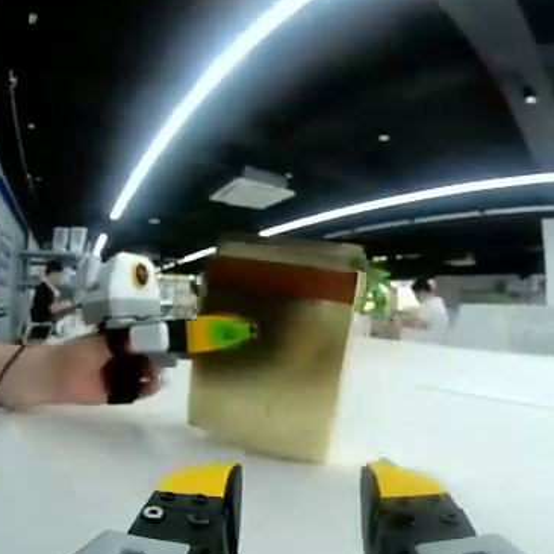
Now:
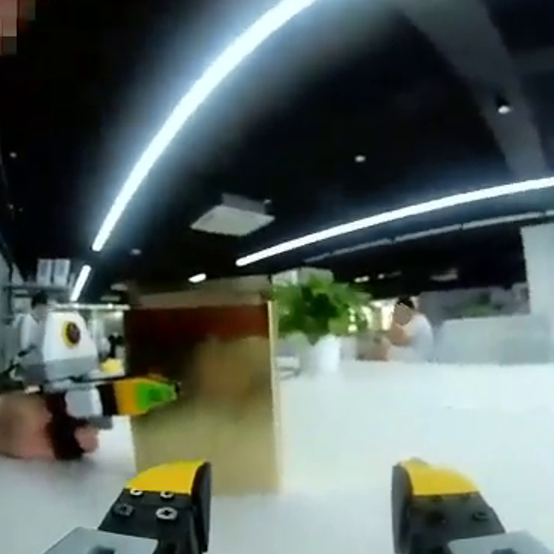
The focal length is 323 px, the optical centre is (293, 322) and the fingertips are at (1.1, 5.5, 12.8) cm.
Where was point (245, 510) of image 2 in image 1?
[292, 480]
